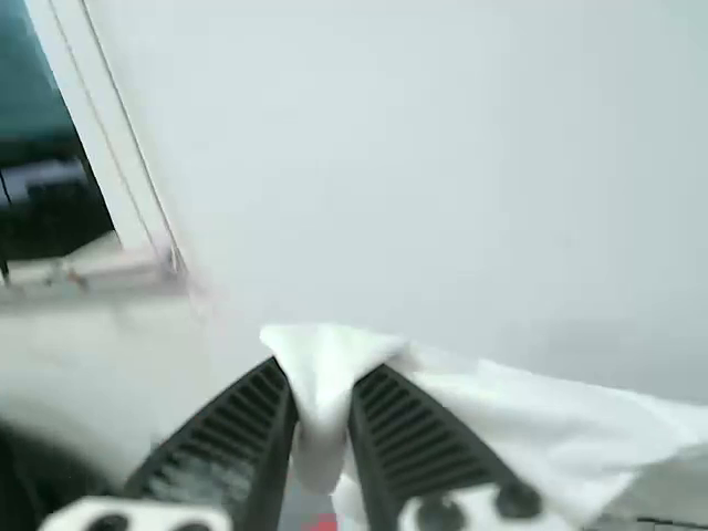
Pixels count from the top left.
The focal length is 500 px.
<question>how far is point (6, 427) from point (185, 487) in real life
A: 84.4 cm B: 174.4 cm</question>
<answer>A</answer>
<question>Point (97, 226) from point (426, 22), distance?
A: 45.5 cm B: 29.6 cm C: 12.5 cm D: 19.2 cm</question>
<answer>A</answer>
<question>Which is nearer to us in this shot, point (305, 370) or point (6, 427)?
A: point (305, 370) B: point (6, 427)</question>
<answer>A</answer>
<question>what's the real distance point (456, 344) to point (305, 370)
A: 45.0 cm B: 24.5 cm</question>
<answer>A</answer>
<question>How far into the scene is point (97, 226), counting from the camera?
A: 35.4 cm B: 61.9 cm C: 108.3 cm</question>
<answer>B</answer>
